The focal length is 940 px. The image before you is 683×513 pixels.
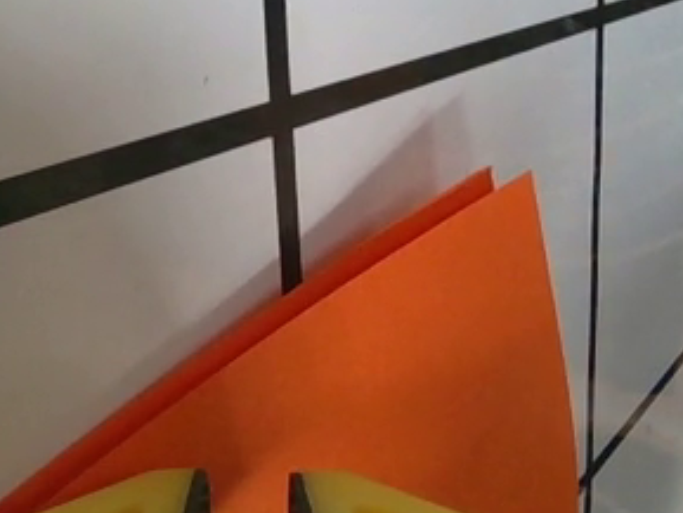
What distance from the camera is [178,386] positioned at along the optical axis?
0.326 feet

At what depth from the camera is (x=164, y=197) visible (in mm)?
93

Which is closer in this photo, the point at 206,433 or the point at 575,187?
the point at 206,433

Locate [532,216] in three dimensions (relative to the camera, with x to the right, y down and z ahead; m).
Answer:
(0.032, -0.007, 0.162)

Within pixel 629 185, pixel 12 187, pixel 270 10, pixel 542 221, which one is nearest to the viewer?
pixel 12 187

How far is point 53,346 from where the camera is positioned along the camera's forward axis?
84mm

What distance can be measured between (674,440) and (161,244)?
0.22 metres

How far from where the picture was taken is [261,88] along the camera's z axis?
0.337ft

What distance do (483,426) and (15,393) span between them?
96 millimetres

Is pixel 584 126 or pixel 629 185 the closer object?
pixel 584 126

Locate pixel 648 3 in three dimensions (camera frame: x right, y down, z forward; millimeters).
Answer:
(66, -55, 205)

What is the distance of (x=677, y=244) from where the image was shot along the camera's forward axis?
0.25 metres

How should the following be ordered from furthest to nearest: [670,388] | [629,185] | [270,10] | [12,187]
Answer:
[670,388], [629,185], [270,10], [12,187]

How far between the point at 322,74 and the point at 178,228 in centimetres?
2.9

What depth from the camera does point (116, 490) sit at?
8.4 cm

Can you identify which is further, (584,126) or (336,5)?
(584,126)

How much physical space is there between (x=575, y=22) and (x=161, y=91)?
0.11 metres

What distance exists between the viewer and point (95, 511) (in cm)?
8.1

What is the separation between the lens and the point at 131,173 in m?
0.09

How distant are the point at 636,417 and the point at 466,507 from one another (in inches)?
3.84

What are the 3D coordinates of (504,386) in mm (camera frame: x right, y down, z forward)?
(27, 22, 166)

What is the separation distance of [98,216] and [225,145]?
0.061ft

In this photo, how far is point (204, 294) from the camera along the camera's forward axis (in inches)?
3.97
